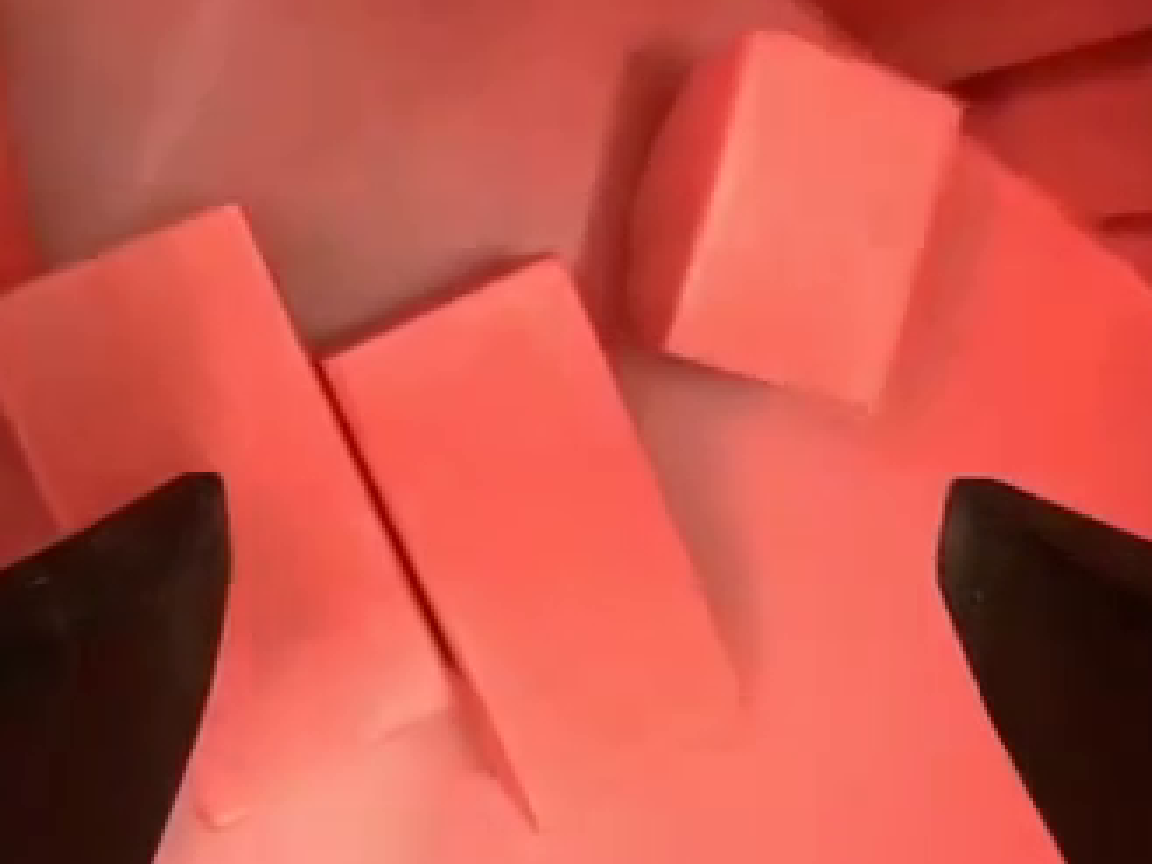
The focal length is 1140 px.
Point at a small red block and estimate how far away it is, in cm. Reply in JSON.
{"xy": [807, 141], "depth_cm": 13.5}
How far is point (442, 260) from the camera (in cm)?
14.2
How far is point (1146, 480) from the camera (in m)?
0.18
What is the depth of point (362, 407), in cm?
12.4
